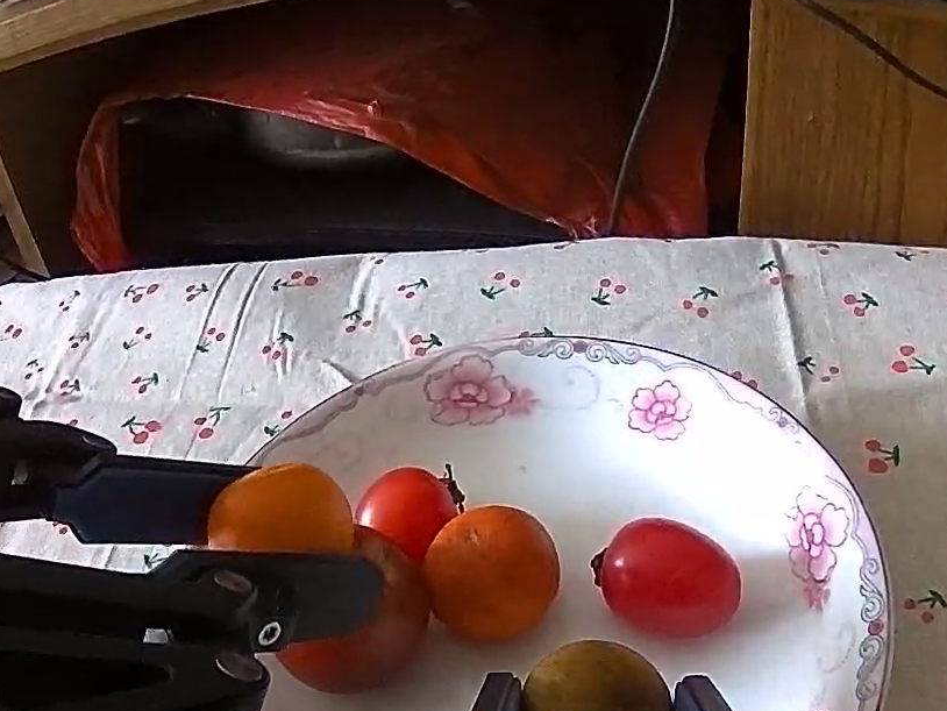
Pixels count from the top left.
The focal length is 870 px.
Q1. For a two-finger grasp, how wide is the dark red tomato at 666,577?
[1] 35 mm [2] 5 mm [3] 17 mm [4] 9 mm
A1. 1

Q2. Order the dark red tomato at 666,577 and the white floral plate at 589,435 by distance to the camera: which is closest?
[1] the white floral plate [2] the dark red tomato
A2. 2

